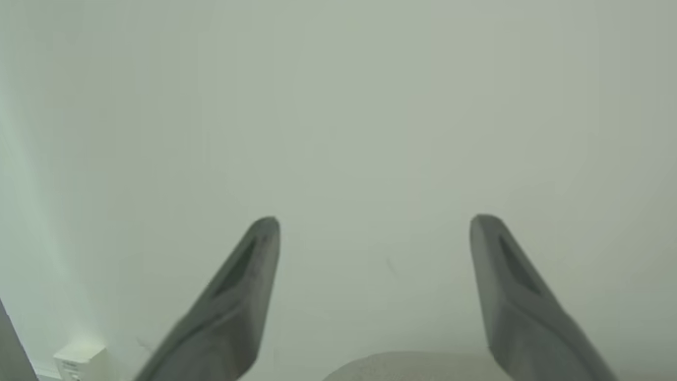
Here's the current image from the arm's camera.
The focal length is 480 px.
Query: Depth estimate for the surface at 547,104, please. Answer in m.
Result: 0.466 meters
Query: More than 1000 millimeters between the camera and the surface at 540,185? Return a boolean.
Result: false
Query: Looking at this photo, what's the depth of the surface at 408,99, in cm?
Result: 51.8 centimeters
